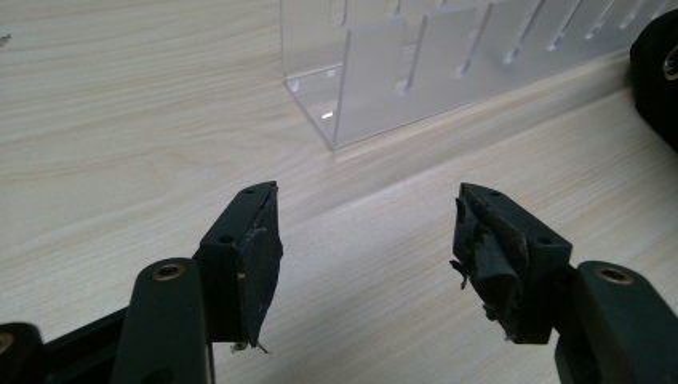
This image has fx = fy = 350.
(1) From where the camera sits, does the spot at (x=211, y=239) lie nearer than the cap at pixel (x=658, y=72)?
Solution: Yes
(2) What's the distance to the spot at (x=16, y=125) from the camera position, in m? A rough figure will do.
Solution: 0.18 m
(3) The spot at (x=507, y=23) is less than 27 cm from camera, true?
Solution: Yes
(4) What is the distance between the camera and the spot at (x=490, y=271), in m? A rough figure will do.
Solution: 0.08 m
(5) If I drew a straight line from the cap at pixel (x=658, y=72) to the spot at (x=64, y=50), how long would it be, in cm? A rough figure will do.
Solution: 38 cm
